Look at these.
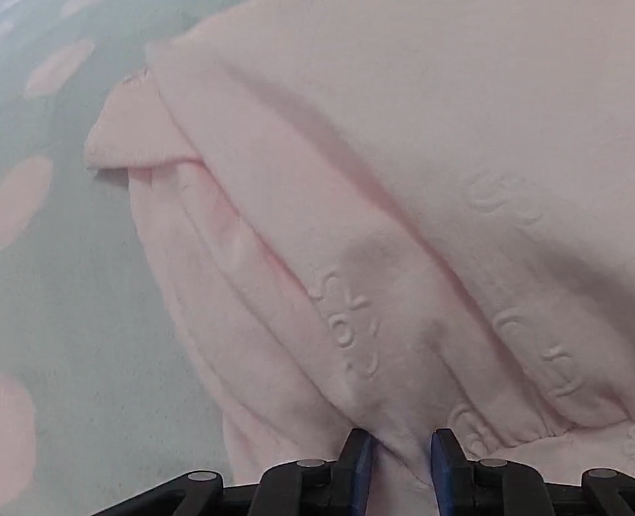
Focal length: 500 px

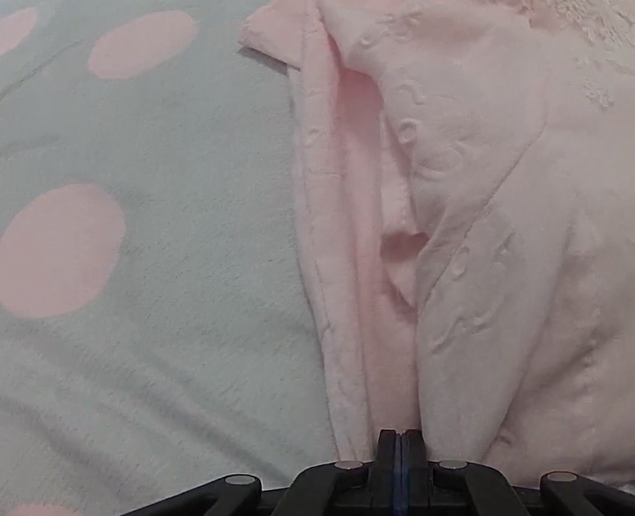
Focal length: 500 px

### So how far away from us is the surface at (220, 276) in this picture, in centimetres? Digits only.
19.7

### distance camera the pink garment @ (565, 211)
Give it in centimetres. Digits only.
12.6

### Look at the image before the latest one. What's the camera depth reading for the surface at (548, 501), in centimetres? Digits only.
7.3

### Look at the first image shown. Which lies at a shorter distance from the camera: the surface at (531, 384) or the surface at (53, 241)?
surface at (531, 384)

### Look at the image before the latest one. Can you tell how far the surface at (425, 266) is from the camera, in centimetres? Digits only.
14.9

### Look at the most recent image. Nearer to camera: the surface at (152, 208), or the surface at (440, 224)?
surface at (440, 224)

